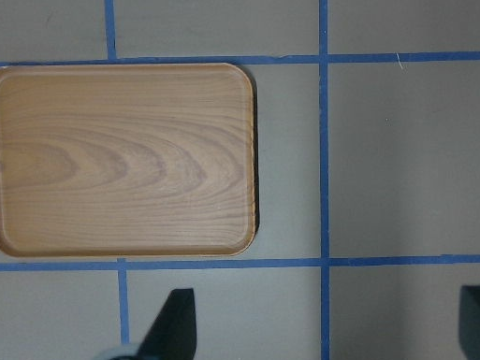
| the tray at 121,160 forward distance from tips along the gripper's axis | 13.7 inches. |
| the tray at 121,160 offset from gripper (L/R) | Left 8.4 inches. |
